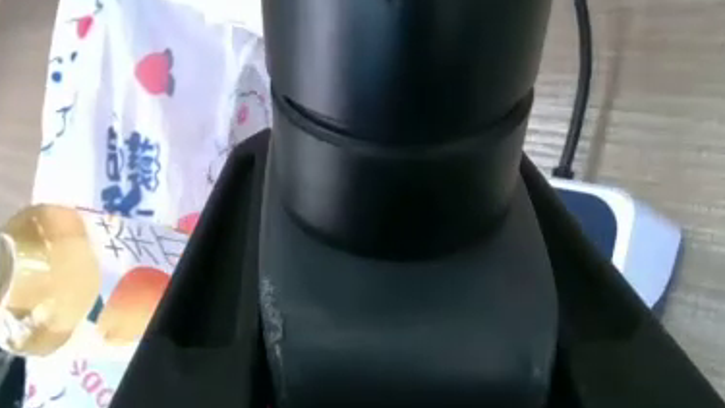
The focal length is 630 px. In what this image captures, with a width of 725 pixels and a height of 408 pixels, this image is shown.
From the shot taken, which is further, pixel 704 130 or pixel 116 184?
pixel 116 184

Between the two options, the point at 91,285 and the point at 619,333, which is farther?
the point at 91,285

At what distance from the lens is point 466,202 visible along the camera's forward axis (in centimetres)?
7.9

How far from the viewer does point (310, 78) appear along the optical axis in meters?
0.070

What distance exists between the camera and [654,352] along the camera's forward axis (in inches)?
3.24

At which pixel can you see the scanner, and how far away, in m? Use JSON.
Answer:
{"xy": [629, 227], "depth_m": 0.228}

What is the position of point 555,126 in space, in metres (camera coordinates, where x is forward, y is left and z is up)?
(0.316, -0.094, 0.038)

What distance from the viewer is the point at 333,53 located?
0.218ft

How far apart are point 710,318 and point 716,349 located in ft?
0.040

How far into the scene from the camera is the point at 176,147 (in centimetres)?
40.6

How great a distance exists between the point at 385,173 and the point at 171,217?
355 millimetres

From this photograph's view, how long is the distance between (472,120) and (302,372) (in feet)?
0.117

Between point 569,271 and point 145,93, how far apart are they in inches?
13.57

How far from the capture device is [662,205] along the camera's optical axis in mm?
283

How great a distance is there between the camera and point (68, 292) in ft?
0.878

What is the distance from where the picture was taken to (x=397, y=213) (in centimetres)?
7.8

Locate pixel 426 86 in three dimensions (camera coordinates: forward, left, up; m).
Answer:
(0.067, -0.007, 0.013)

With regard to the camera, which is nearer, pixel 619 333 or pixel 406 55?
pixel 406 55
